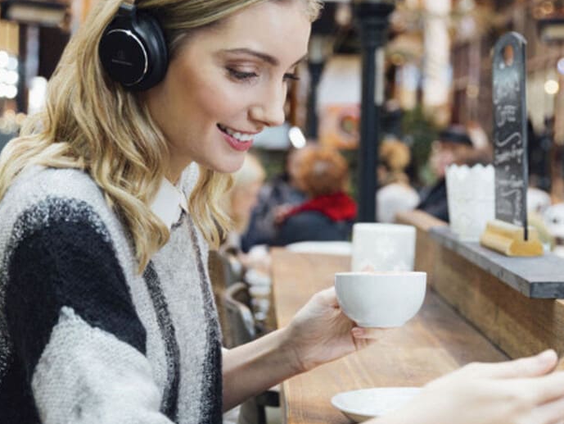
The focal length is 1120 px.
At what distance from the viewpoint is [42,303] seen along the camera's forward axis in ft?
3.85

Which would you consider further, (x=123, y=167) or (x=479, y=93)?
(x=479, y=93)

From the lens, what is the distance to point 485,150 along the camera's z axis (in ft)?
21.8

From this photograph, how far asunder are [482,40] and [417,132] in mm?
16629

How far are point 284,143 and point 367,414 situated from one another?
38.3 feet

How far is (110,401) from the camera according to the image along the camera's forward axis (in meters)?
1.10

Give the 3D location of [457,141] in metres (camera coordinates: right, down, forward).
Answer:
(1.16, -0.46, 7.49)

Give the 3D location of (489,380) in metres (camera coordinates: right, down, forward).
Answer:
(0.19, 0.16, 1.06)

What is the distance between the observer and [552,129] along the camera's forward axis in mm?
17651

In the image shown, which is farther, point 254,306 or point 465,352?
point 254,306

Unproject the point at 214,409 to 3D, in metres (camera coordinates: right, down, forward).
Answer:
(-0.09, 0.27, 1.53)

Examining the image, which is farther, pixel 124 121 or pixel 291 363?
pixel 291 363

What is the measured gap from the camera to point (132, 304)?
1225 mm

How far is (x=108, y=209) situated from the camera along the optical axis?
128cm

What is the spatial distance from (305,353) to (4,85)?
2249 cm

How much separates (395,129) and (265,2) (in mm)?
10802

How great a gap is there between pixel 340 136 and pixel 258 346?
1103cm

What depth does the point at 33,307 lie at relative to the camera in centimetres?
118

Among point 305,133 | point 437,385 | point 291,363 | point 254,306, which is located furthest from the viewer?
point 305,133

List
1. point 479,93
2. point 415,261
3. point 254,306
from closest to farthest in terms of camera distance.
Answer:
point 415,261
point 254,306
point 479,93

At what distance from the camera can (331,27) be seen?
10.1m

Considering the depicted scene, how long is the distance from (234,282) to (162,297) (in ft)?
10.1

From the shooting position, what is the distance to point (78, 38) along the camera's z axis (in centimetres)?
146
